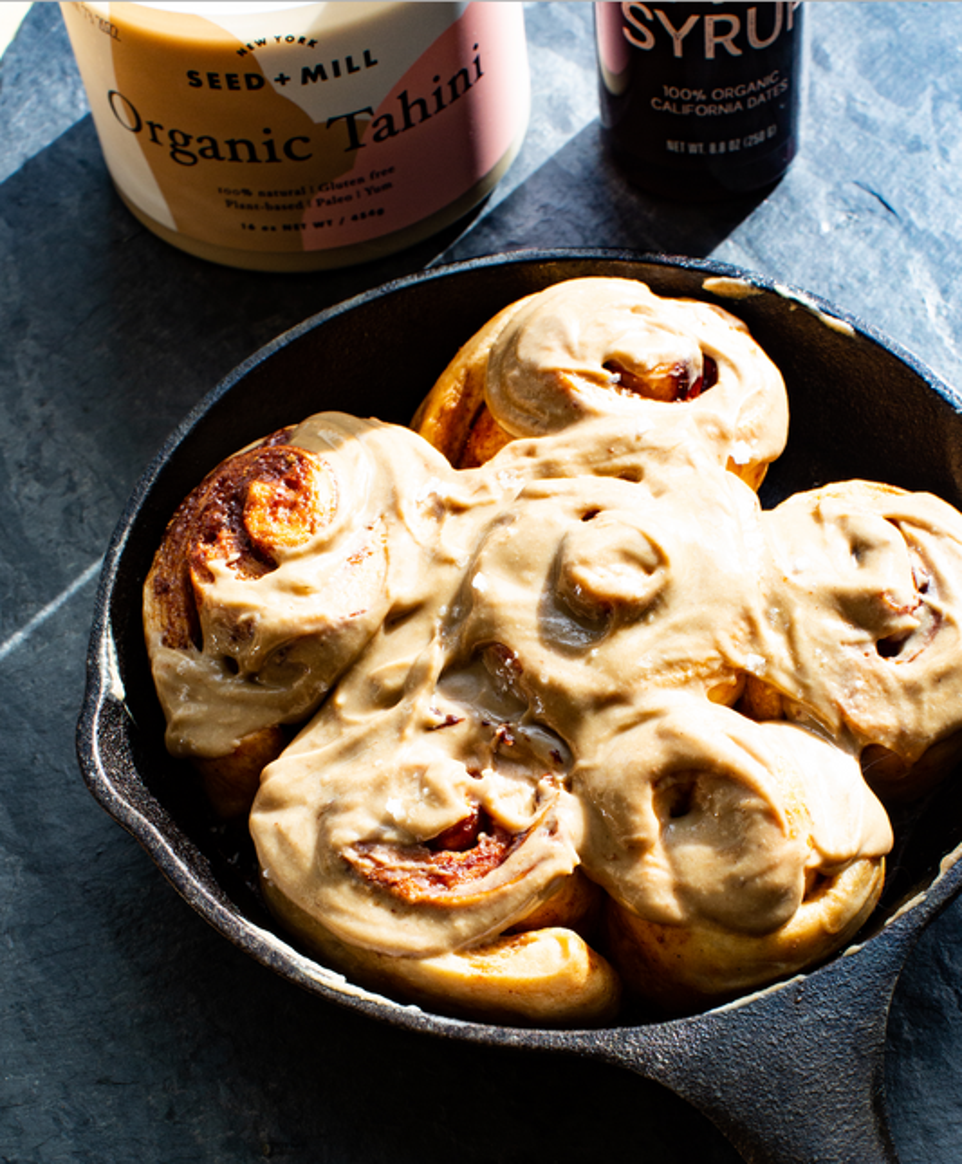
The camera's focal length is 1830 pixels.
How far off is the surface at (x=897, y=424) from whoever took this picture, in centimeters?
Around 42.1 centimeters.

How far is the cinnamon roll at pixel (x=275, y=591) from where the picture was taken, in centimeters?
Around 37.6 centimeters.

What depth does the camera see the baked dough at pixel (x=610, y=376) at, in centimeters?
Around 39.6 centimeters.

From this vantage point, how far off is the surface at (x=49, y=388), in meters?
Around 0.530 meters.

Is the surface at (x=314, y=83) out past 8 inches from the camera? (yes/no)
Yes.

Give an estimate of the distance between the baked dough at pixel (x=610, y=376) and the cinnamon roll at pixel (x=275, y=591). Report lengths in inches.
Around 3.4 inches.

